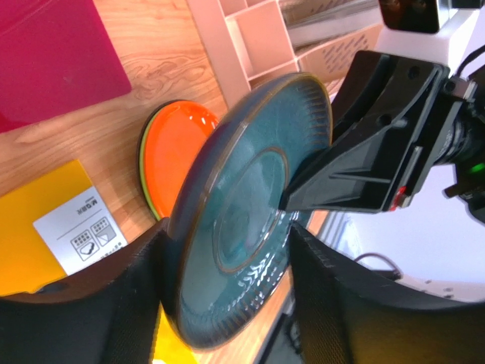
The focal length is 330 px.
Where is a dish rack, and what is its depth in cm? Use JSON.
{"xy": [251, 52], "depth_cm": 47.1}
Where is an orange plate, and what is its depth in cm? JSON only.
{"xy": [184, 123], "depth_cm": 35.3}
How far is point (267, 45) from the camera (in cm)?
45.5
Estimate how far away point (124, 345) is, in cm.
8.3
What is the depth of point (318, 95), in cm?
16.5
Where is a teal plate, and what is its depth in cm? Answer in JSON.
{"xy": [224, 257], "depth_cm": 15.6}
